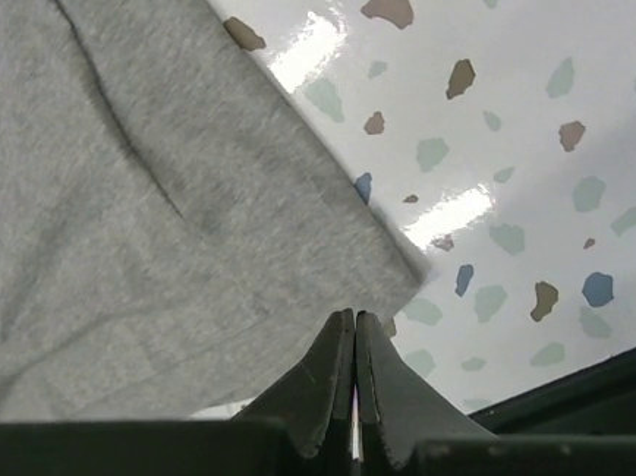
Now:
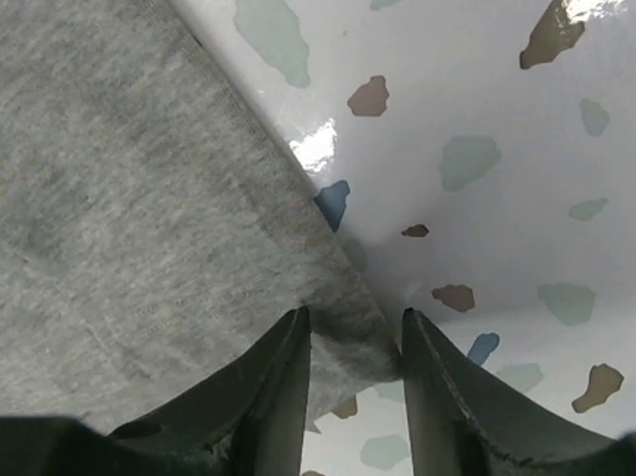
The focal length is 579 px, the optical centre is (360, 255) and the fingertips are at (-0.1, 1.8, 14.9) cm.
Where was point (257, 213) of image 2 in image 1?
[320, 192]
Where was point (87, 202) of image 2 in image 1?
[234, 199]
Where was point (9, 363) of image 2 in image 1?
[189, 311]
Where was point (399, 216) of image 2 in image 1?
[400, 190]
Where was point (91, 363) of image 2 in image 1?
[235, 305]
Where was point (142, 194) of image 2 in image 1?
[263, 190]
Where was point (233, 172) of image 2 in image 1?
[308, 170]
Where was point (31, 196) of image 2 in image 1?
[206, 197]
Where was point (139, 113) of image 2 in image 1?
[260, 144]
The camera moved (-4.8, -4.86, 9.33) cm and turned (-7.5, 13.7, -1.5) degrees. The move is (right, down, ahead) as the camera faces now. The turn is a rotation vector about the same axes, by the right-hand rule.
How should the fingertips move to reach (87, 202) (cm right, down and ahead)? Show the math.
Same point in image 1: (234, 199)
Lens distortion: small
Without the rotation = (234, 199) rotated by (7.5, -13.7, 1.5) degrees = (76, 107)
Shift in y = 107 - 202 = -95 px
Pixels from centre = 107 - 255 = -148 px
Depth = (focal length * move down - pixels from centre * move ahead) / shift = (579 * (-4.86) - (-148) * 9.33) / (-95) = (-2813.94 - (-1380.84)) / (-95) = -1433.1 / (-95) = 15.1 cm
Right of the camera = (x - centre x) * depth / focal length = (87 - 360) * 15.1 / 579 = -7.1 cm
Down from the camera = (y - centre y) * depth / focal length = (202 - 255) * 15.1 / 579 = -1.4 cm
From the fingertips = (right, down, depth) - fingertips = (-7.1, -1.4, 15.1) - (-0.1, 1.8, 14.9) = (-7.0, -3.2, 0.2) cm
Would closing now pinch that exact spot? no
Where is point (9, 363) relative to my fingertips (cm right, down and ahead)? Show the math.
Same point in image 1: (189, 311)
Lens distortion: small
Without the rotation = (189, 311) rotated by (7.5, -13.7, 1.5) degrees = (24, 230)
Shift in y = 230 - 363 = -133 px
Pixels from centre = 230 - 255 = -25 px
Depth = (focal length * move down - pixels from centre * move ahead) / shift = (579 * (-4.86) - (-25) * 9.33) / (-133) = (-2813.94 - (-233.25)) / (-133) = -2580.69 / (-133) = 19.4 cm
Right of the camera ~ -11.9 cm
Down from the camera ~ 3.7 cm
From the fingertips = (right, down, depth) - fingertips = (-11.9, 3.7, 19.4) - (-0.1, 1.8, 14.9) = (-11.8, 1.9, 4.5) cm
Would closing now pinch that exact spot? no
